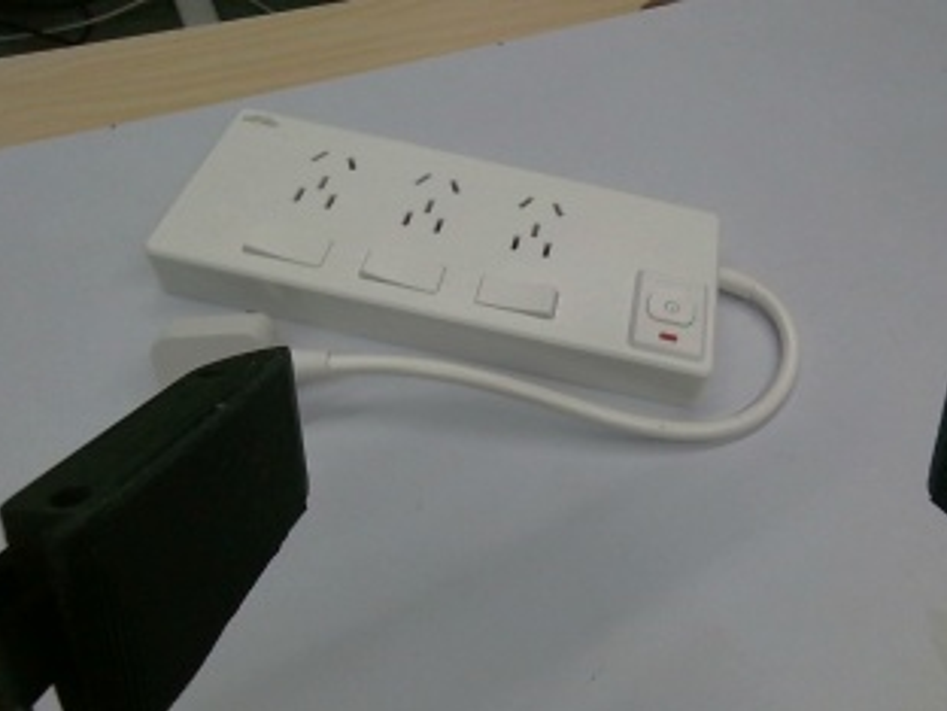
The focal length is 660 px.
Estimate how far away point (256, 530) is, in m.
0.079
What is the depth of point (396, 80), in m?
0.343
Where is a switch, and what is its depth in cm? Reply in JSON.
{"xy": [523, 296], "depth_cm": 24.7}
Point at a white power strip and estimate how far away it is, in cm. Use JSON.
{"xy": [335, 229], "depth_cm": 25.3}
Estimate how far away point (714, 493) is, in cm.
24.3
